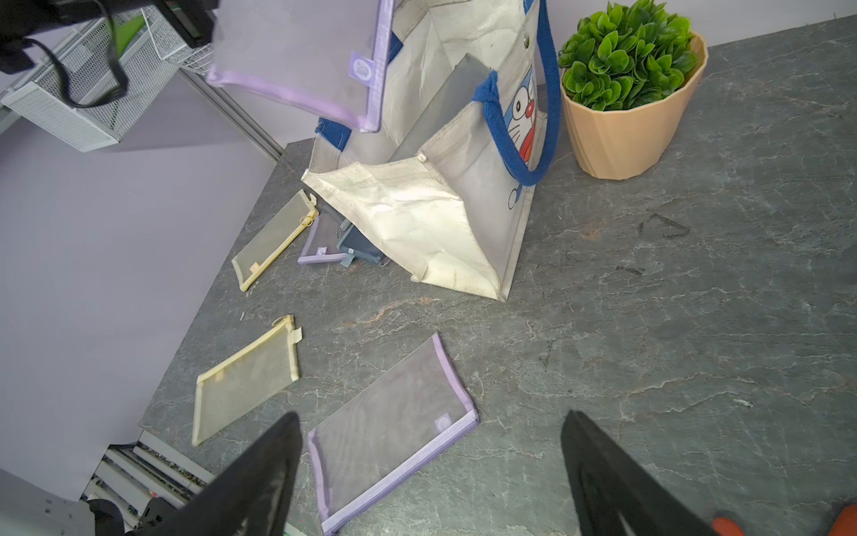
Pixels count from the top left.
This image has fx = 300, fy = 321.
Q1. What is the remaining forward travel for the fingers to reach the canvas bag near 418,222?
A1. 10.2in.

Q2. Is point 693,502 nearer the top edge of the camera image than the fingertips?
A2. No.

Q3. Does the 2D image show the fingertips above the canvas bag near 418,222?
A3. No.

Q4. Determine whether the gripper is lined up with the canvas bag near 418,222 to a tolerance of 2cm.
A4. No.

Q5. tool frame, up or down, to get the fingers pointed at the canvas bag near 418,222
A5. Down.

